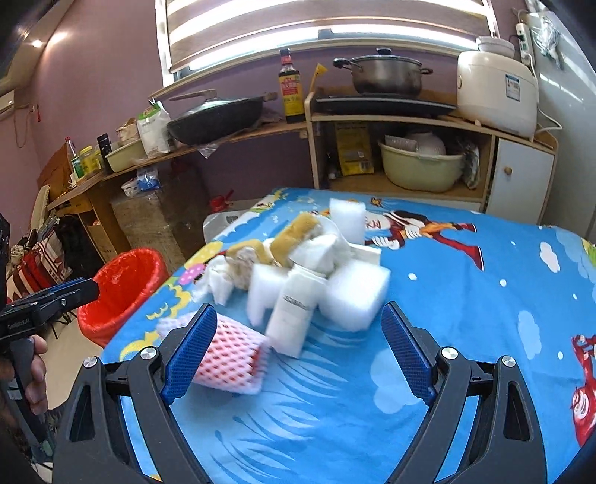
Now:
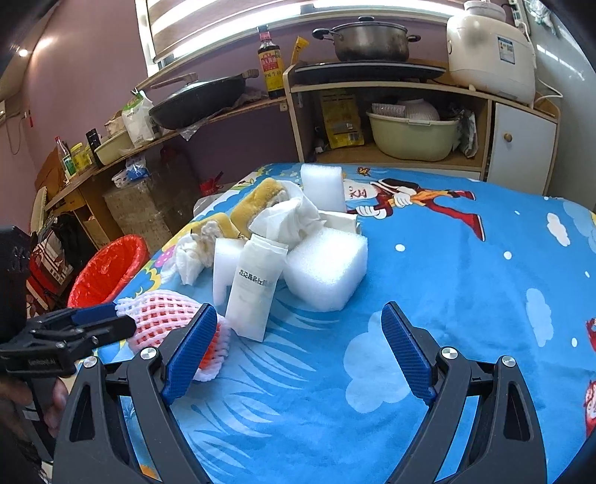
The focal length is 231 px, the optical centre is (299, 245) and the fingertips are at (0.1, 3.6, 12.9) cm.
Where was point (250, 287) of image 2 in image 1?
[294, 311]
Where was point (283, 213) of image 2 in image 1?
[323, 248]
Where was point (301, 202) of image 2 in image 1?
[337, 238]
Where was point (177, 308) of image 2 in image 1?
[224, 329]
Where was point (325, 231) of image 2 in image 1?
[354, 263]
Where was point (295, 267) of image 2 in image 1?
[330, 294]
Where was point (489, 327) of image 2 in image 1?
[487, 344]
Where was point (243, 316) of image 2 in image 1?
[285, 336]
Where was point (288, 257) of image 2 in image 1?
[326, 285]
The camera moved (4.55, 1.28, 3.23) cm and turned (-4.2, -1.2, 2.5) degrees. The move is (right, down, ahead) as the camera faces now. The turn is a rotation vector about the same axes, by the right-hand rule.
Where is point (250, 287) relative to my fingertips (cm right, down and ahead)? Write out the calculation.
In image 1: (294, 311)
Lens distortion: small
With the camera's turn undone = (294, 311) rotated by (4.2, 1.2, -2.5) degrees = (301, 293)
Parallax in x = 301 - 250 = 51 px
Pixels from centre = 301 - 299 = 2 px
Depth = (focal length * move right - pixels from centre * move ahead) / parallax = (231 * 4.55 - 2 * 3.23) / 51 = (1051.05 - 6.46) / 51 = 1044.59 / 51 = 20.5 cm
Right of the camera ~ -4.5 cm
Down from the camera ~ 3.8 cm
Offset = (right, down, depth) - fingertips = (-4.5, 3.8, 20.5) - (0.1, 3.6, 12.9) = (-4.6, 0.2, 7.6) cm
Between the fingers? no
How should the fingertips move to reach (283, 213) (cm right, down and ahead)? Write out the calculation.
In image 1: (323, 248)
Lens distortion: small
With the camera's turn undone = (323, 248) rotated by (4.2, 1.2, -2.5) degrees = (328, 230)
Parallax in x = 328 - 283 = 45 px
Pixels from centre = 328 - 299 = 29 px
Depth = (focal length * move right - pixels from centre * move ahead) / parallax = (231 * 4.55 - 29 * 3.23) / 45 = (1051.05 - 93.67) / 45 = 957.38 / 45 = 21.3 cm
Right of the camera = (x - centre x) * depth / focal length = (283 - 299) * 21.3 / 231 = -1.5 cm
Down from the camera = (y - centre y) * depth / focal length = (213 - 245) * 21.3 / 231 = -3.0 cm
Offset = (right, down, depth) - fingertips = (-1.5, -3.0, 21.3) - (0.1, 3.6, 12.9) = (-1.6, -6.6, 8.4) cm
Between the fingers? no
